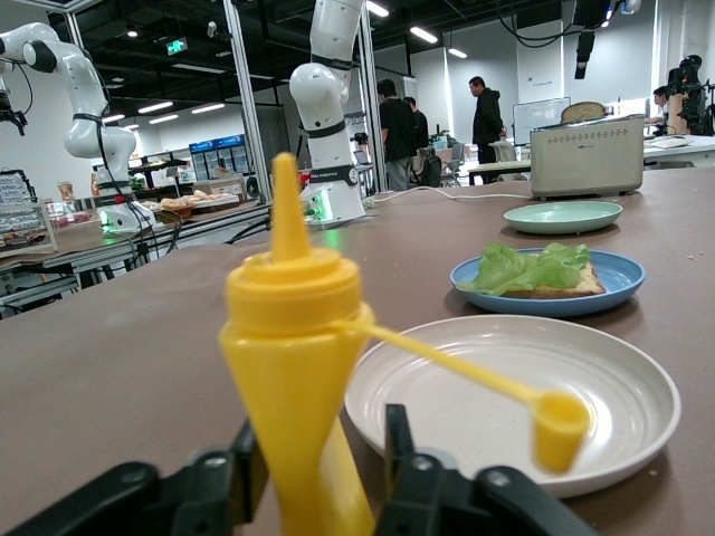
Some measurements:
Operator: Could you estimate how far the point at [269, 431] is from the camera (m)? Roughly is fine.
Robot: 0.11 m
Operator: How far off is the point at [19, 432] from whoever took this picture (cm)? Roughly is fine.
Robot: 33 cm
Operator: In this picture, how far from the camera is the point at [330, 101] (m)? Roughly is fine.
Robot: 1.06 m
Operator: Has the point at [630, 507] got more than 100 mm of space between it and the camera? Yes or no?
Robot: Yes
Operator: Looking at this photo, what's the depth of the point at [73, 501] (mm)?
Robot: 99 mm
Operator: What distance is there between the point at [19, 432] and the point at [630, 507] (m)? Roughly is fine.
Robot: 0.41 m
